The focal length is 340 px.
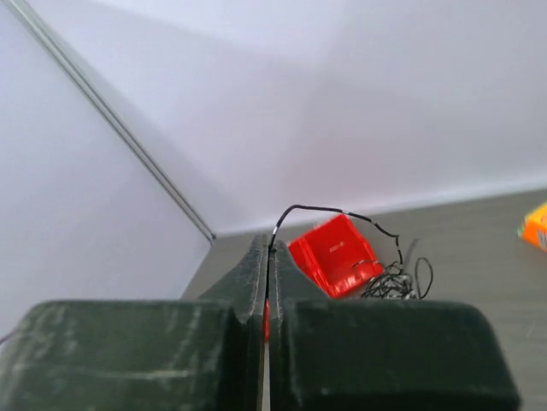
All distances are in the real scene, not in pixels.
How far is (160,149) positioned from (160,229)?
0.257 m

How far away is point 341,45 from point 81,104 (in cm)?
73.2

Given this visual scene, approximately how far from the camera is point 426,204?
2.625 feet

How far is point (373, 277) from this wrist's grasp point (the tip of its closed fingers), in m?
0.604

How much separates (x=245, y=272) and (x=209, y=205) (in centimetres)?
106.0

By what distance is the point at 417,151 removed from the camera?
0.752 metres

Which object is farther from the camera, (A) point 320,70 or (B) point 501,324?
(A) point 320,70

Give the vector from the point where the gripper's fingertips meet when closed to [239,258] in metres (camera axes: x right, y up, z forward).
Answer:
(-0.104, -0.143, 0.874)

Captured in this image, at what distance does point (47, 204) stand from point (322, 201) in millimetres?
715

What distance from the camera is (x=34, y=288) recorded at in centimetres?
77.9

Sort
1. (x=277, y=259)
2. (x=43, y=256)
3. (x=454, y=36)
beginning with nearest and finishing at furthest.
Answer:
(x=277, y=259) < (x=454, y=36) < (x=43, y=256)

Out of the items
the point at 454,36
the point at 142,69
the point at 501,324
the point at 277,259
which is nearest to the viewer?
the point at 277,259

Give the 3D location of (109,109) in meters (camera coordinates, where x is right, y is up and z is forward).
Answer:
(-0.490, 0.285, 0.987)

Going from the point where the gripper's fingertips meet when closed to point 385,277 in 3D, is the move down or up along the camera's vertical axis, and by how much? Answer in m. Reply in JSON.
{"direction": "down", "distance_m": 0.133}

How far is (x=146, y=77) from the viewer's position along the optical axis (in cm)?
87.3

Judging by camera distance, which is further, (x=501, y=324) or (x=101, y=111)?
(x=101, y=111)

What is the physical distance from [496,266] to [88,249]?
946mm

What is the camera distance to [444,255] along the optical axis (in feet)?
2.196

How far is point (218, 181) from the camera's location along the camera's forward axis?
1046mm

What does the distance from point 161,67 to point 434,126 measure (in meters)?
0.659

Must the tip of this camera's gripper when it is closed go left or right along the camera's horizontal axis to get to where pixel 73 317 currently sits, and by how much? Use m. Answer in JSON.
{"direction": "left", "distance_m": 0.018}

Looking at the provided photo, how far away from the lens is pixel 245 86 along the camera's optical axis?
0.789 meters

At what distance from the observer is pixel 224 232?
121.1cm

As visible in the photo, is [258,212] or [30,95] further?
[258,212]

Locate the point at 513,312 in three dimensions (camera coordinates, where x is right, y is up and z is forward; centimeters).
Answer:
(38.1, -17.0, 52.9)

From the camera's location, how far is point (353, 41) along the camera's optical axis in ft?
2.113

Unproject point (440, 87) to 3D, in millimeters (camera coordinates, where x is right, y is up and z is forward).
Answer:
(322, 228, 645)
